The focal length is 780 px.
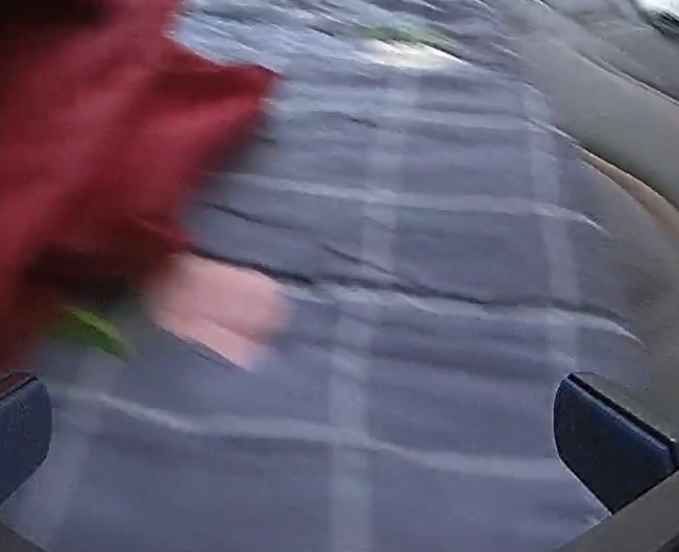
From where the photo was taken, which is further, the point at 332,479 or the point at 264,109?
the point at 264,109

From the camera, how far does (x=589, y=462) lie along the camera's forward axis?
12.4 centimetres

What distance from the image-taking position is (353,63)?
1.333 ft

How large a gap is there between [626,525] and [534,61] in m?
0.539

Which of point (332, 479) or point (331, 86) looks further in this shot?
point (331, 86)

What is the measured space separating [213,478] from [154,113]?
0.165 meters

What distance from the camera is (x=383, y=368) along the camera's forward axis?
0.763ft

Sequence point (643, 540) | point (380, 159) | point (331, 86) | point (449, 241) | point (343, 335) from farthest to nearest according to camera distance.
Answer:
point (331, 86) > point (380, 159) > point (449, 241) > point (343, 335) > point (643, 540)

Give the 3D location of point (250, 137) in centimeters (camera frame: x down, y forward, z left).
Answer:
(-5.8, 32.6, 3.7)

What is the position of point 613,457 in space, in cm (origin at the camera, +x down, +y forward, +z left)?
(2.9, 11.6, -4.3)

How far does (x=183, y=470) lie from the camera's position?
18.4 cm

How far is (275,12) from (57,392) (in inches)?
12.73

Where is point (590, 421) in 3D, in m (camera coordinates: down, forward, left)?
(0.025, 0.124, -0.042)

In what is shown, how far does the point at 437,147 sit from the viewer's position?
34.1cm

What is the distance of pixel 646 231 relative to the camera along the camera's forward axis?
15.23 inches

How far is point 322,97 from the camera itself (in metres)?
0.367

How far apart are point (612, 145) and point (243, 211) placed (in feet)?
0.933

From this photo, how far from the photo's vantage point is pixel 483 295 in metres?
0.268

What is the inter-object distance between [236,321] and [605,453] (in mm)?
142

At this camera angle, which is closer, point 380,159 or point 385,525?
point 385,525

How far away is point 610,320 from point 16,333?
196mm

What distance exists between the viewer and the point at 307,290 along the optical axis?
0.258 metres

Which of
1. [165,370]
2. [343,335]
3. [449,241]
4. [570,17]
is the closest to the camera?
[165,370]
